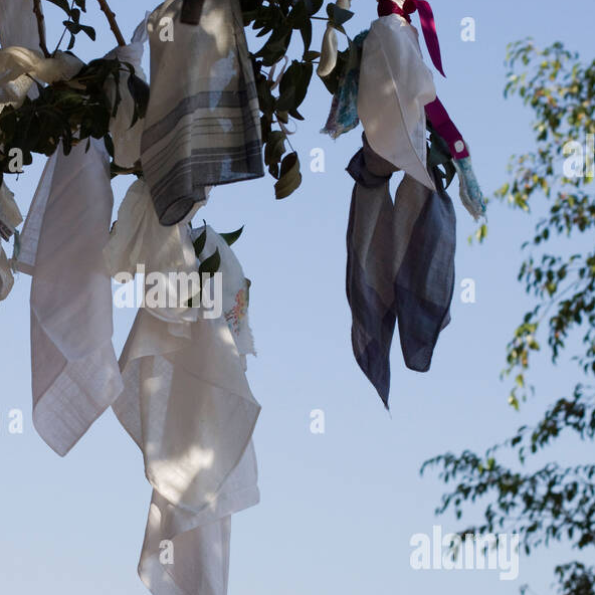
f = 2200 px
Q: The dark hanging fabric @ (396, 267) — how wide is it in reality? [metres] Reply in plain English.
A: 0.12 metres, roughly.
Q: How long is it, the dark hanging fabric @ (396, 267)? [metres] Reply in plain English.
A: Approximately 0.31 metres.
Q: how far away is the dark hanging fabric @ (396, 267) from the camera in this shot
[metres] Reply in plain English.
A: 2.53 metres from the camera.
